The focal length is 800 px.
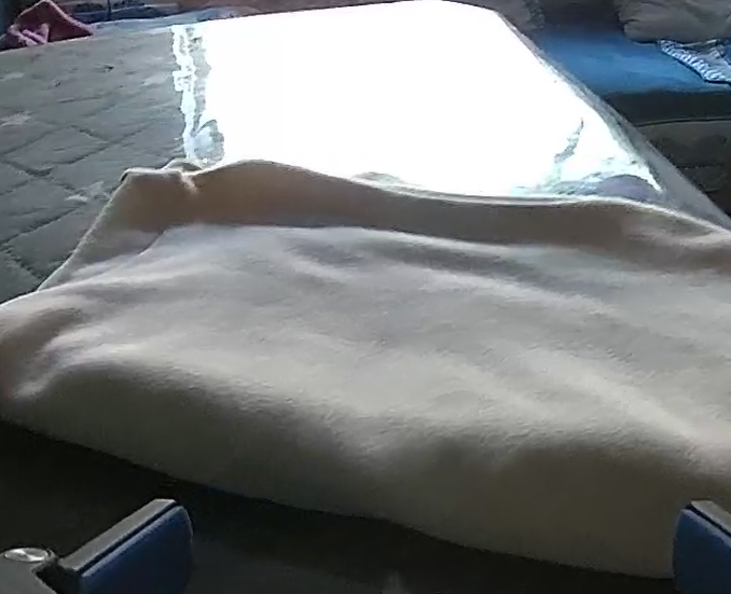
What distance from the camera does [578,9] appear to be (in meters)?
2.001

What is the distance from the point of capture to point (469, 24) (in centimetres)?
61.4

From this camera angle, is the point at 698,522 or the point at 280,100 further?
the point at 280,100

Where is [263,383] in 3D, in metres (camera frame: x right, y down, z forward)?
(-0.027, 0.022, 0.207)

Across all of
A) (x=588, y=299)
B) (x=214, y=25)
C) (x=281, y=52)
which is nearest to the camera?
(x=588, y=299)

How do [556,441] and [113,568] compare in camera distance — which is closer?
[113,568]

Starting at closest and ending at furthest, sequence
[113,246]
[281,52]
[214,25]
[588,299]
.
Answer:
[588,299] < [113,246] < [281,52] < [214,25]

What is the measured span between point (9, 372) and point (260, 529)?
89 mm

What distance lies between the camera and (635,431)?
18.0 centimetres

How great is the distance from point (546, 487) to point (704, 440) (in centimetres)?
4.1

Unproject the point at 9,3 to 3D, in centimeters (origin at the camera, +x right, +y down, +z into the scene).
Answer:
(-90.6, -73.4, 176.7)

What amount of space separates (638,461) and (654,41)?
1913 millimetres

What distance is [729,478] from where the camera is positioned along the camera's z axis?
0.540 ft

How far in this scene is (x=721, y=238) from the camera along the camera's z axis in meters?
0.258

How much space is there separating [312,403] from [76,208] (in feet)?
0.692

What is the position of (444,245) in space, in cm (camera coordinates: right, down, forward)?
(2.7, -1.8, 27.4)

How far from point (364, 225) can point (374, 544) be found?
133mm

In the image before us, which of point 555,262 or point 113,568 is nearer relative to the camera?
point 113,568

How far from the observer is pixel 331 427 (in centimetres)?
19.4

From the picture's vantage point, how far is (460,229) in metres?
0.286

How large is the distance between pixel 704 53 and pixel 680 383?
1.803 m

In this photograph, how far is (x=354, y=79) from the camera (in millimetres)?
494

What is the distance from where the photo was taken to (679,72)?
5.200 feet
